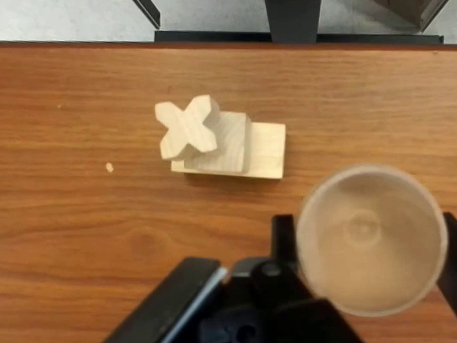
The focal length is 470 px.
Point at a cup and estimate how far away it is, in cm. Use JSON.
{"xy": [372, 236], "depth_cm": 16.8}
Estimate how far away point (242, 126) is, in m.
0.231
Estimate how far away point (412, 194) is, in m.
0.154
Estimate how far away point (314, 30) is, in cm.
80.4
